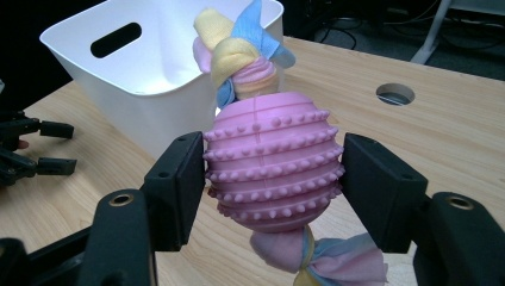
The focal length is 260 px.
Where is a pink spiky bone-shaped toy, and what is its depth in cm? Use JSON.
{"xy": [274, 151], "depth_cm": 8.2}
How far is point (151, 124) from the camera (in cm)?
22.0
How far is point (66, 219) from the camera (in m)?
0.31
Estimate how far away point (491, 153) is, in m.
0.28
